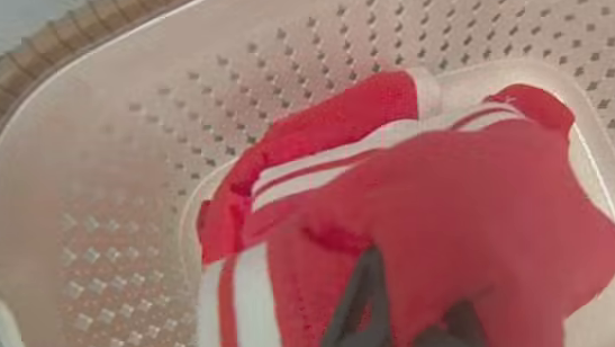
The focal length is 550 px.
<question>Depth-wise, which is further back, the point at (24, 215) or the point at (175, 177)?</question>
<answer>The point at (175, 177) is deeper.</answer>
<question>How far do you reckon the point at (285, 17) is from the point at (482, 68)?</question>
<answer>Estimated: 11.5 cm.</answer>
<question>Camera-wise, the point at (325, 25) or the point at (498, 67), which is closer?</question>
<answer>The nearer one is the point at (325, 25).</answer>
